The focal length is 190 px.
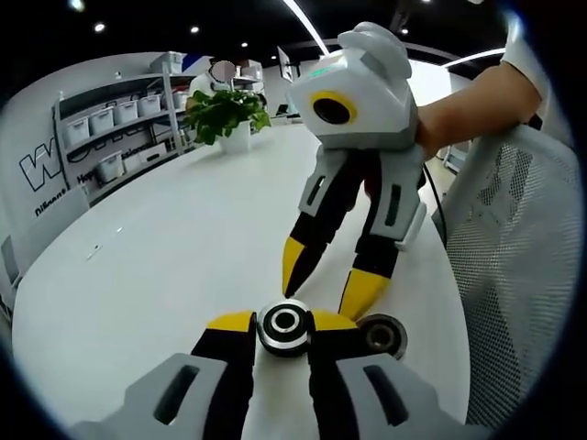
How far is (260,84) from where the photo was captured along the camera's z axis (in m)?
3.859

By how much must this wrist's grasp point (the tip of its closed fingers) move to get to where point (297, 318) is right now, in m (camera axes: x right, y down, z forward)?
(0.002, 0.007, 0.007)

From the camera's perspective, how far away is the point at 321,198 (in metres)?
0.148

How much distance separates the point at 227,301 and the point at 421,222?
168 millimetres

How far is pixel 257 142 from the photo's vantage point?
3.026 feet

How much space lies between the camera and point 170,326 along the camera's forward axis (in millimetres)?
136

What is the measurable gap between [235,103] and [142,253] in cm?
61.7

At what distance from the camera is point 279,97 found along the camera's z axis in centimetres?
473.1

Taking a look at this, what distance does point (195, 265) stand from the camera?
207mm

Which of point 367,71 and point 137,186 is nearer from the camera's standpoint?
point 367,71

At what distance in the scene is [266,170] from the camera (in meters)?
0.473

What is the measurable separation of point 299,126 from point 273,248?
4.818 feet

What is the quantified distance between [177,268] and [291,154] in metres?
0.503

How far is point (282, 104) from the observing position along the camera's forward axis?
1.851 meters

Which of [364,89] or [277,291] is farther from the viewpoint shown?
[277,291]

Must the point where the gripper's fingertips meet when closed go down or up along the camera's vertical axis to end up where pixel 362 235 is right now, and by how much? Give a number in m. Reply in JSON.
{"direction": "up", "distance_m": 0.051}

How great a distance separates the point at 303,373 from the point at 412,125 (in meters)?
0.178

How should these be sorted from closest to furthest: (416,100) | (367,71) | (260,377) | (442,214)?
(367,71) → (260,377) → (442,214) → (416,100)

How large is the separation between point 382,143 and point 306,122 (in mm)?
54

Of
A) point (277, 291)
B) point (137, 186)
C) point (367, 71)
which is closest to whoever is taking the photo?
point (367, 71)

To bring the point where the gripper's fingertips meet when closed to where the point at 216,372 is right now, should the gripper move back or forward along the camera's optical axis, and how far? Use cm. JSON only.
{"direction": "back", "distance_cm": 6.8}

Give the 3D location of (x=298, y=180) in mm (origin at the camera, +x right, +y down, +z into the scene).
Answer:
(18, -90, 394)

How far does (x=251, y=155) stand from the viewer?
662 mm

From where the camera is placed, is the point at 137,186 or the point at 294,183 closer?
the point at 294,183

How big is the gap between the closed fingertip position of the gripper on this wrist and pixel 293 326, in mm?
12

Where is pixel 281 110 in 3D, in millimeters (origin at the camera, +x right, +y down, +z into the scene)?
(-95, -1224, 1847)

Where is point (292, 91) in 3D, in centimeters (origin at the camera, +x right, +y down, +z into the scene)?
(0.1, -8.2, 10.0)
